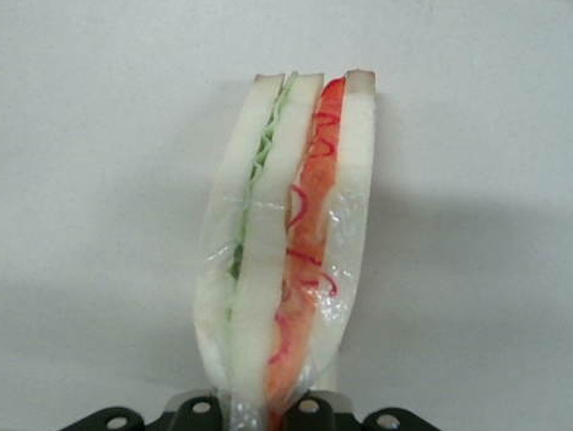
1. Is the spot at pixel (207,168) less than 9 cm out from the lens?
a: No
b: Yes
a: No
2. The spot at pixel (385,351) is how far from the spot at pixel (201,178)?
a: 12 cm
b: 6 cm
c: 26 cm
d: 57 cm
a: 12 cm
3. what is distance of the spot at pixel (501,47) to the camera
a: 5 cm
b: 10 cm
c: 20 cm
d: 2 cm
c: 20 cm
4. Depth reading at the spot at pixel (201,178)?
a: 54 cm
b: 22 cm
c: 14 cm
d: 34 cm
b: 22 cm
5. how far away is the spot at pixel (524,75) from the camera in this shot
a: 5 cm
b: 10 cm
c: 39 cm
d: 20 cm
d: 20 cm
